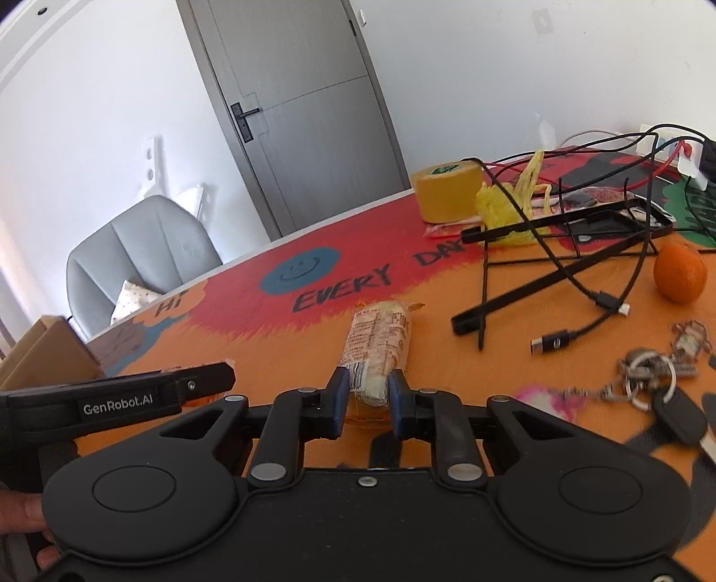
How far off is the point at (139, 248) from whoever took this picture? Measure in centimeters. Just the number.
81.2
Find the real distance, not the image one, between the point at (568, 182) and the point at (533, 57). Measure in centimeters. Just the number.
41.5
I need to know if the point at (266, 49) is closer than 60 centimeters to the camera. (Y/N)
N
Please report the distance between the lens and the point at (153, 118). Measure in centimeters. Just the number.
137.4
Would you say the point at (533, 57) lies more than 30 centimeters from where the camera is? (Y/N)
Y
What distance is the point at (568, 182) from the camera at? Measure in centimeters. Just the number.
35.3
